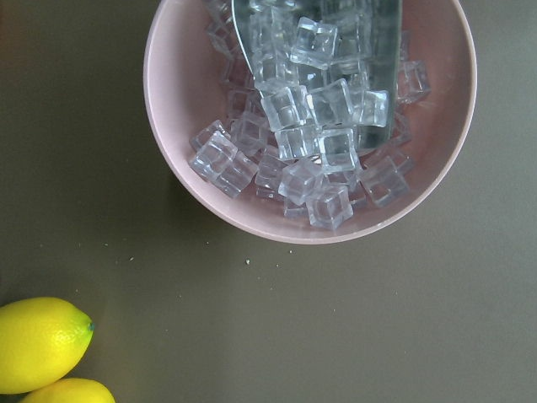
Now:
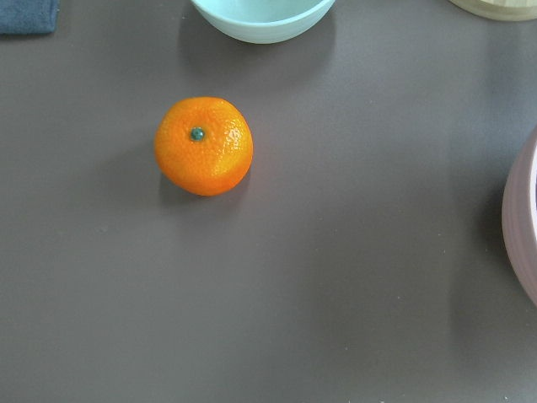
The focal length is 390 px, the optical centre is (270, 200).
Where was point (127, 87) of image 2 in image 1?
out of view
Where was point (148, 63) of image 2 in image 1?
out of view
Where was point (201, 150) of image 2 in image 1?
out of view
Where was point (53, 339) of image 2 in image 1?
out of view
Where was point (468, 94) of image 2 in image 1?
out of view
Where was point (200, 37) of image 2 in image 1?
out of view
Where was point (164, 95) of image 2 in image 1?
out of view
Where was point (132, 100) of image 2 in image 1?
out of view
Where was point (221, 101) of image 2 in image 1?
out of view
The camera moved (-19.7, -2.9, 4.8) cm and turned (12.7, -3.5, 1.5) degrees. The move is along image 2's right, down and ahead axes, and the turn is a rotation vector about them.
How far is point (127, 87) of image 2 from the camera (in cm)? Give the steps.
Same point in image 1: out of view, so can't triangulate
Estimated depth ~ 33.9 cm
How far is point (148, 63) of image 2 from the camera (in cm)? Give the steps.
Same point in image 1: out of view, so can't triangulate
Estimated depth ~ 34.3 cm
